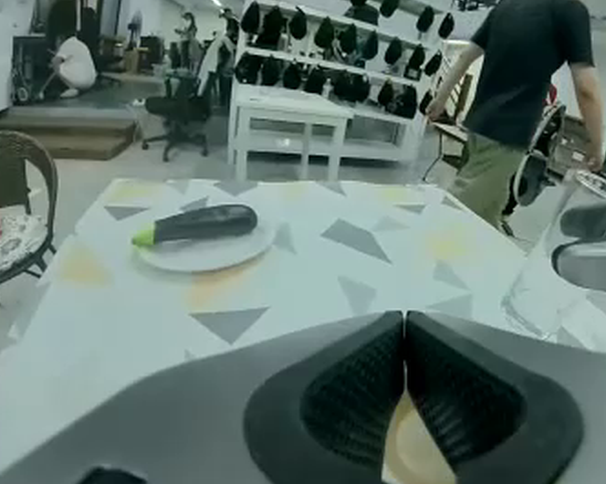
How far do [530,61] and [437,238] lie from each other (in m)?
0.829

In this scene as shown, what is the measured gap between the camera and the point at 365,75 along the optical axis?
214.8 centimetres

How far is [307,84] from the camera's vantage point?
7.021 ft

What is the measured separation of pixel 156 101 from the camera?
2.277 m

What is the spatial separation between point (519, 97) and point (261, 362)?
1.108 metres

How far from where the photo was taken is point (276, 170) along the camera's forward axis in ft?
7.807

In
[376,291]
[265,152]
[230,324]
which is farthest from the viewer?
[265,152]

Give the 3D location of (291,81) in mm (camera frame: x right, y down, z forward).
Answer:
(-164, -1287, 2074)

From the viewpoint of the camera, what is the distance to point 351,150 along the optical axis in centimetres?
272.1

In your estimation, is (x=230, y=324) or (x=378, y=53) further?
(x=378, y=53)

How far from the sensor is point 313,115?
128.3 cm

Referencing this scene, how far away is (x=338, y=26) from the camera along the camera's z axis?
6.231 ft

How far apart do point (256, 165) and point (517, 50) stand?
213.4cm

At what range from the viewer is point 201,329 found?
0.927ft

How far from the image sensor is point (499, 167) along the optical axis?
0.833 metres

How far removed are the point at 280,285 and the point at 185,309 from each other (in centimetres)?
10.5

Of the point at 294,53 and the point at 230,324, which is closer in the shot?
the point at 230,324

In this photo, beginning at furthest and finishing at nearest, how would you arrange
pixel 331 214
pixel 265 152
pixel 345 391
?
pixel 265 152, pixel 331 214, pixel 345 391

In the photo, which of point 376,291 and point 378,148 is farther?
point 378,148

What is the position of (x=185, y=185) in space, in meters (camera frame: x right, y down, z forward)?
(-0.216, -0.094, 0.510)

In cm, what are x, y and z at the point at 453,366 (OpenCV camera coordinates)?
(4.2, 4.0, 7.4)

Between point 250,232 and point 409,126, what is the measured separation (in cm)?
285.7

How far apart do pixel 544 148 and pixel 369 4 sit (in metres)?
2.079
